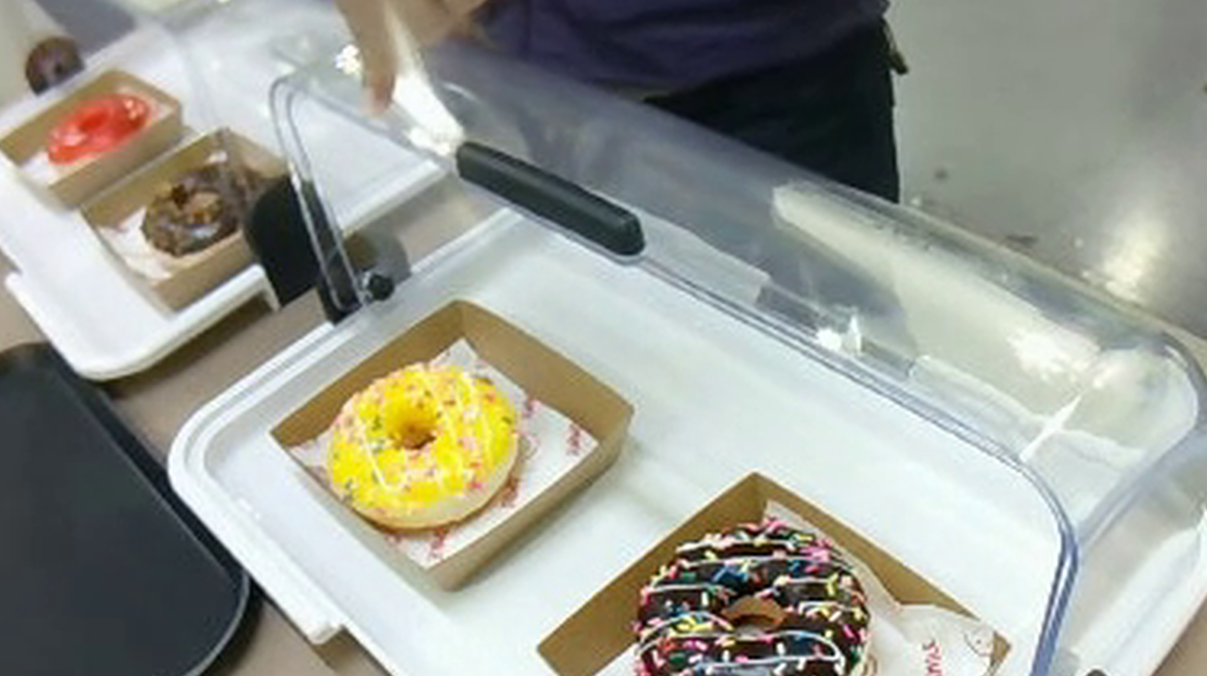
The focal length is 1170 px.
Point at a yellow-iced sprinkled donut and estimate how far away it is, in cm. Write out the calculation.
Pixel: (422, 444)
Edges: (328, 447), (516, 447)
Span in the image = 516 - 328 = 188 px
Physical span ≈ 9.2 cm
Distance = focal length · physical span / span in the image = 1170 · 9.2 / 188 = 57.3 cm
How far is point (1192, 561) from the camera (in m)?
0.450
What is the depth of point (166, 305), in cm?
71.4
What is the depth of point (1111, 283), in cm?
189.0
